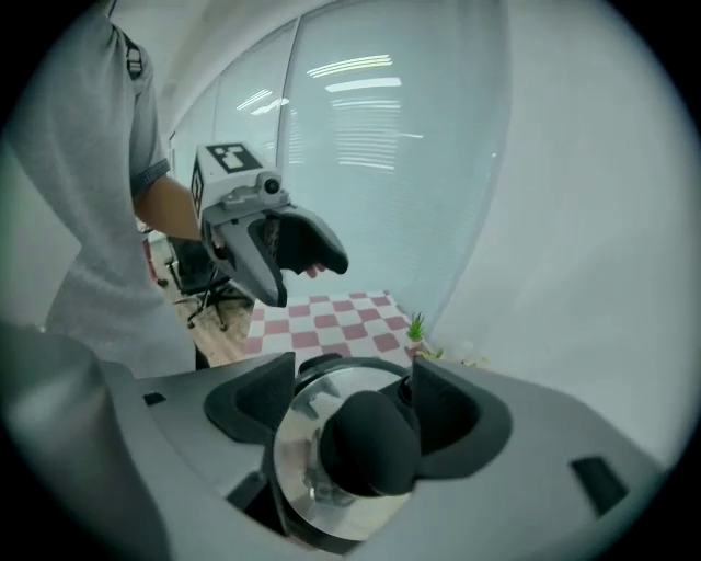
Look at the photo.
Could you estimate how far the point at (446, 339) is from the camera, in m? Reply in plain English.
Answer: The point at (446, 339) lies at roughly 0.714 m from the camera.
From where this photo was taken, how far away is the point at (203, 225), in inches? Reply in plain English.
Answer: The z-distance from the camera to the point at (203, 225) is 4.9 in.
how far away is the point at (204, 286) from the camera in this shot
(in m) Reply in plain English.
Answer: Along the camera's viewing axis, the point at (204, 286) is 1.072 m out.
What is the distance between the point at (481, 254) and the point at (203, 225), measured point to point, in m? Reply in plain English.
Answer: The point at (481, 254) and the point at (203, 225) sit about 0.755 m from each other.
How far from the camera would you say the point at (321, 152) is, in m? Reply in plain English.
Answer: The point at (321, 152) is at a depth of 0.695 m.
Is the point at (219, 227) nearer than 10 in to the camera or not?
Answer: Yep
